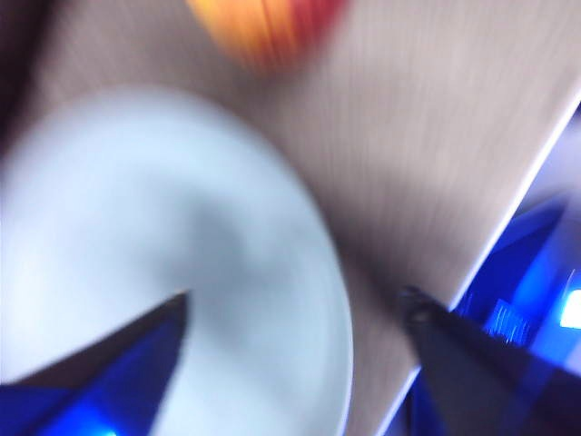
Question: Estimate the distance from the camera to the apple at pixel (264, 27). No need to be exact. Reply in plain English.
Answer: Roughly 0.16 m.

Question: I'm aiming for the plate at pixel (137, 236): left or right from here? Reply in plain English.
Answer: I'd say left.

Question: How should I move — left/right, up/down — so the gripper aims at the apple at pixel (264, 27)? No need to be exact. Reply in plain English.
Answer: Jog 0.01 m to the left and 0.08 m up.

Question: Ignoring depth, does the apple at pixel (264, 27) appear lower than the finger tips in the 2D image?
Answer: No.

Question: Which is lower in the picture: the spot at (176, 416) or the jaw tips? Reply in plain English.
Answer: In the picture, the spot at (176, 416) appears lower than the jaw tips.

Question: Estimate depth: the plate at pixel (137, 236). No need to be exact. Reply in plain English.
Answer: It's roughly 0.21 m from the lens.

